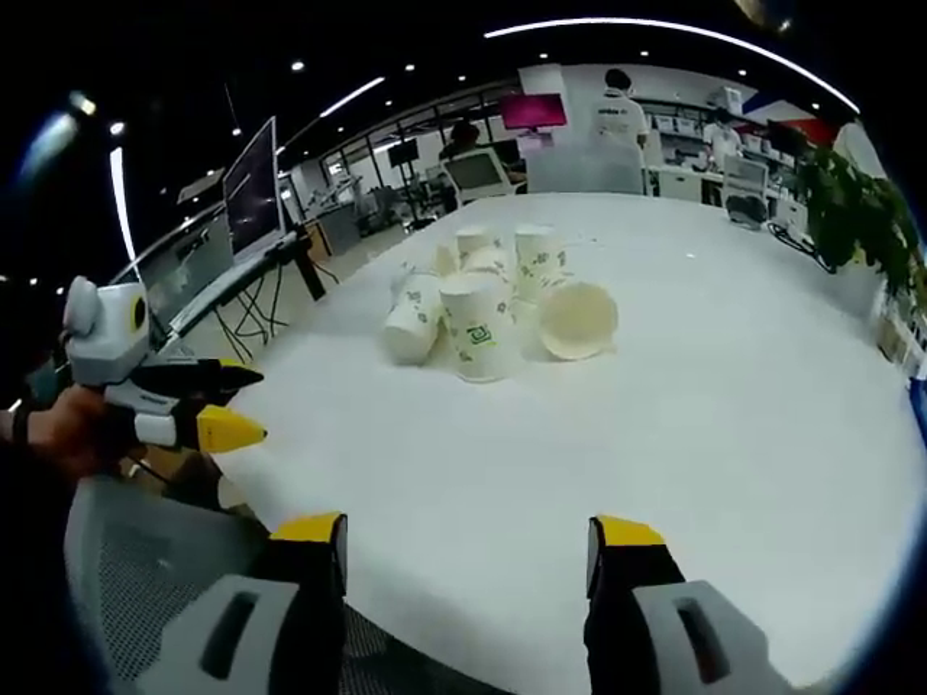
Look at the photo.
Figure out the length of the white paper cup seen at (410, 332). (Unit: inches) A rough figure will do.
around 4in
